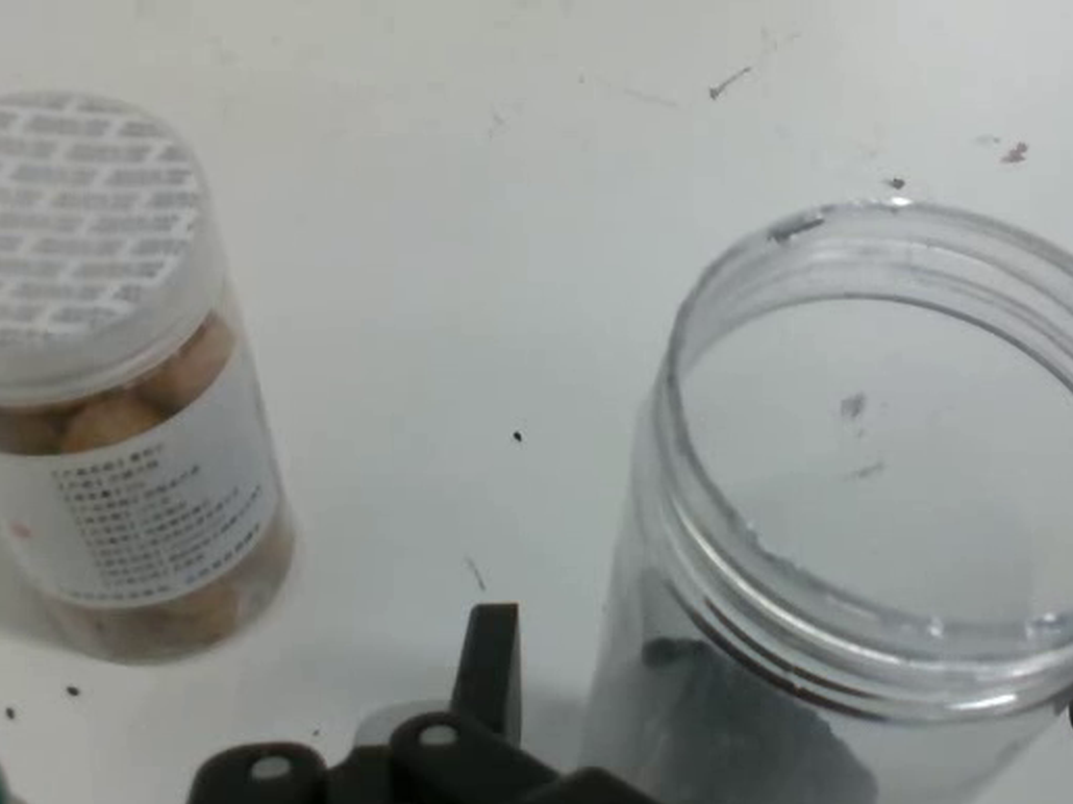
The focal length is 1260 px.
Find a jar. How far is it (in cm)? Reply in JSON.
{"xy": [96, 411], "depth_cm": 22.9}
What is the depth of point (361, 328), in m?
0.37
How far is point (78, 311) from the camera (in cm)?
21.7
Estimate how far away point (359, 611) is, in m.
0.32
